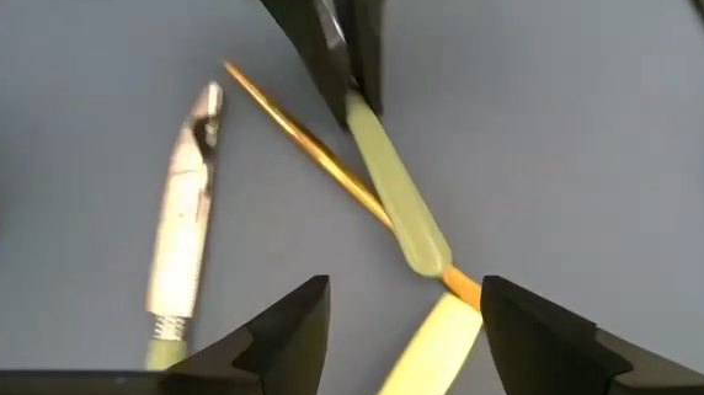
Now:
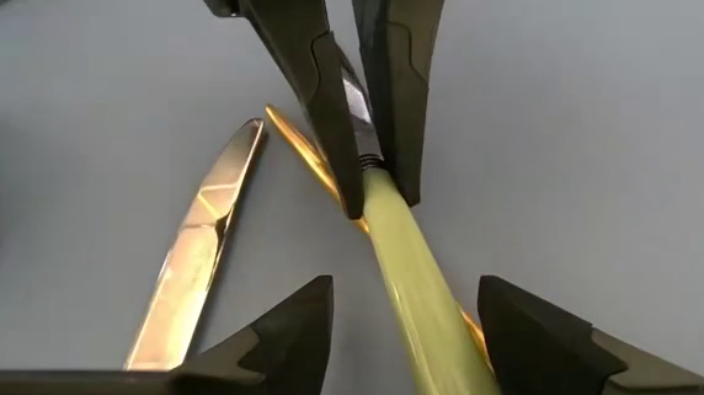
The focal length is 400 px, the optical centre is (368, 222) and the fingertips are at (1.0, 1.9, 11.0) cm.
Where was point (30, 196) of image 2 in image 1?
[15, 174]
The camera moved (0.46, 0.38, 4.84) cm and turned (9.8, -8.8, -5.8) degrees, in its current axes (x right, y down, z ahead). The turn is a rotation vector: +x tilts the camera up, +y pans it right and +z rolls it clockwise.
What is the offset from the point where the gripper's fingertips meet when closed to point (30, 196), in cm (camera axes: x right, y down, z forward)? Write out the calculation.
Same point in image 1: (15, 174)
Lens distortion: small
With the camera's turn undone = (15, 174) rotated by (-9.8, 8.8, 5.8) degrees = (117, 216)
Parallax in x = 117 - 30 = 87 px
Pixels from centre = 117 - 368 = -251 px
Depth = (focal length * move right - pixels from centre * move ahead) / parallax = (400 * 0.46 - (-251) * 4.84) / 87 = (184 - (-1214.84)) / 87 = 1398.84 / 87 = 16.1 cm
Right of the camera ~ -13.8 cm
Down from the camera ~ -1.1 cm
Offset = (right, down, depth) - fingertips = (-13.8, -1.1, 16.1) - (1.0, 1.9, 11.0) = (-14.8, -3.0, 5.1) cm
Between the fingers? no
